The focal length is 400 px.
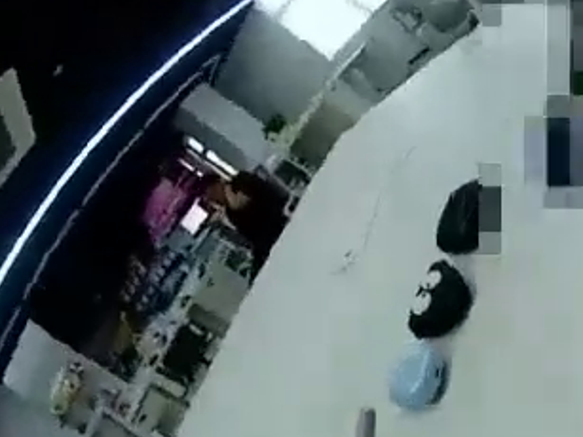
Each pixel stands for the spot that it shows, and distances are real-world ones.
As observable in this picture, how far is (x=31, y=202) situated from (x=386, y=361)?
379.7 cm

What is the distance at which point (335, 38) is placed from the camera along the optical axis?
16.227ft

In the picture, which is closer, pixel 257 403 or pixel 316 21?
pixel 257 403

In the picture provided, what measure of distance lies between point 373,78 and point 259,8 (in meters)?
1.924

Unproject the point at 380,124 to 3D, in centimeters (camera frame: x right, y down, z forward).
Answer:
(23.6, -26.0, 105.2)

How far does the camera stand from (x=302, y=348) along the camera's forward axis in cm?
58.8

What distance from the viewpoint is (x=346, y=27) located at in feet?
15.577

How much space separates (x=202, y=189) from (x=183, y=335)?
1.364m

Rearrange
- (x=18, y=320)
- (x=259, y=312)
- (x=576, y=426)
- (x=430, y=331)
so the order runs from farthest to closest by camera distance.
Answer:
(x=18, y=320)
(x=259, y=312)
(x=430, y=331)
(x=576, y=426)

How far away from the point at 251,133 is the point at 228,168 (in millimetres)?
685

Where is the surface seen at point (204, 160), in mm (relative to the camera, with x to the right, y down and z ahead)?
(-1459, -982, 6539)

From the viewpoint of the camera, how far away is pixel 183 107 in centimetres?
615.8

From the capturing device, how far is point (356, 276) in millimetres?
585

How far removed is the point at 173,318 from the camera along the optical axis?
327.1 centimetres

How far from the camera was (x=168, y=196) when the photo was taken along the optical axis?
3304 mm

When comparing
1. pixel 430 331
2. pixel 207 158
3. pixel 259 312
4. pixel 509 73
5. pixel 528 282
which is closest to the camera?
pixel 528 282

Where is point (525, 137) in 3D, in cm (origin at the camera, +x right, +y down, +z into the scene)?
(26.7, -10.4, 40.5)

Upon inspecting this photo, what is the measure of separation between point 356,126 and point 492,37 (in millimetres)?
642

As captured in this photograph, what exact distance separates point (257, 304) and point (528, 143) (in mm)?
772

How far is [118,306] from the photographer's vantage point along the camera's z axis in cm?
512.7

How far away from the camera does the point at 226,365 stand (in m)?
0.916

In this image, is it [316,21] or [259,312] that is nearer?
[259,312]

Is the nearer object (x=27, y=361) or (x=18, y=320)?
(x=27, y=361)
